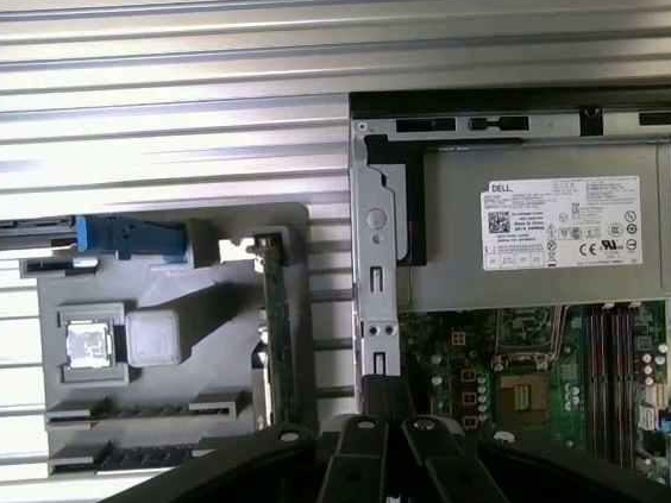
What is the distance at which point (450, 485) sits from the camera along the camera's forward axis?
0.085 metres

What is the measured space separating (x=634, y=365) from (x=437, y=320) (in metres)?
0.160

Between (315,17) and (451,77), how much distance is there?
0.391 feet

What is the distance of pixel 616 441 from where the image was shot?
1.181 ft

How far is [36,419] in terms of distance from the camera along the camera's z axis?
0.390 metres

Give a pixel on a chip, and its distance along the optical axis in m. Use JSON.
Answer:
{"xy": [88, 344], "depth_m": 0.368}

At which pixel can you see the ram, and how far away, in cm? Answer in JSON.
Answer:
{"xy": [277, 334], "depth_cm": 32.0}

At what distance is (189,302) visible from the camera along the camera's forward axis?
0.907 feet

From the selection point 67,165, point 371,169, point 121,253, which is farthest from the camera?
point 67,165

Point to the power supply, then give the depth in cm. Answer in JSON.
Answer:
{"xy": [452, 241], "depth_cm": 22.1}

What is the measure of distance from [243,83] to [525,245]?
262mm

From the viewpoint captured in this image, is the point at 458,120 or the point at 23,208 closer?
the point at 458,120

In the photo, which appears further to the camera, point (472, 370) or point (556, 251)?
point (472, 370)

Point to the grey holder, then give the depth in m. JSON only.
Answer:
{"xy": [214, 347], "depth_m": 0.376}

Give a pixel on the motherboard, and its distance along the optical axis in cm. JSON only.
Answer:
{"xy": [440, 364], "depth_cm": 36.5}

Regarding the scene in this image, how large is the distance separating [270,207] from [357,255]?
182 millimetres

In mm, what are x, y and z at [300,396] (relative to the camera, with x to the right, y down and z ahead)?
(-28, 116, 380)

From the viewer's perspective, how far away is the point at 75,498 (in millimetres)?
391

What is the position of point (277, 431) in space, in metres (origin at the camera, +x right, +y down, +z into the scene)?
(-0.013, 0.042, 0.110)

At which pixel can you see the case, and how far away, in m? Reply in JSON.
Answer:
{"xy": [374, 241], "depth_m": 0.208}

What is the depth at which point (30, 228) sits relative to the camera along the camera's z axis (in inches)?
9.03

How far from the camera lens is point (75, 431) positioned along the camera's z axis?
380 mm

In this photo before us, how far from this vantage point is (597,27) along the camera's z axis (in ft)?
1.192
